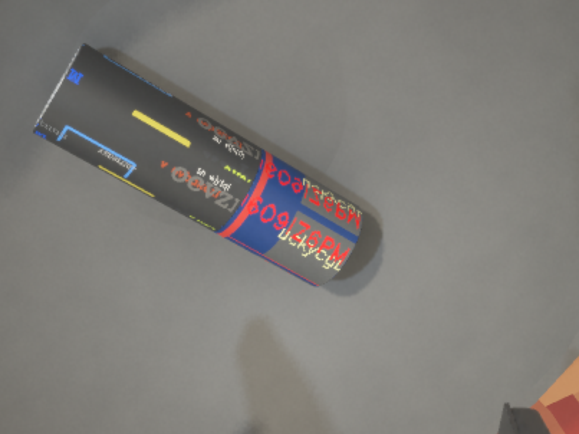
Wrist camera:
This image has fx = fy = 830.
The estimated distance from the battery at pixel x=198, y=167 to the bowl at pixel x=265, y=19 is 3.5cm.
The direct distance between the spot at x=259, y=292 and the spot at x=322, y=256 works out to 3.2cm.
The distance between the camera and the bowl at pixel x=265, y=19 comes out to 17.3cm.
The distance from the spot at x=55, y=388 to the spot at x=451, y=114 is 10.9cm.
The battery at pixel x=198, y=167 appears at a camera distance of 16.6cm.
